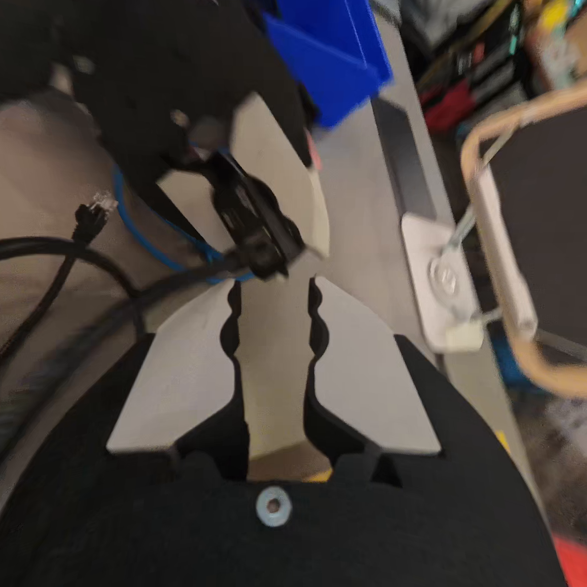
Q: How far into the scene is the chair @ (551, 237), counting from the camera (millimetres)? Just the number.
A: 336
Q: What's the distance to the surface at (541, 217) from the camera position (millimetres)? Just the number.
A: 344
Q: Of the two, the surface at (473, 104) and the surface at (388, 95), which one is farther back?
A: surface at (473, 104)
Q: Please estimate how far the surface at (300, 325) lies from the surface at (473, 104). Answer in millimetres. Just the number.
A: 2716
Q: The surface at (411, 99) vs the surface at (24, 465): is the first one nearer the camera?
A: nope
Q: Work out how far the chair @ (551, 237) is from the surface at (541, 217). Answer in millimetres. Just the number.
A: 26
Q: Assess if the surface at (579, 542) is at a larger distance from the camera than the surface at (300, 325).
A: yep
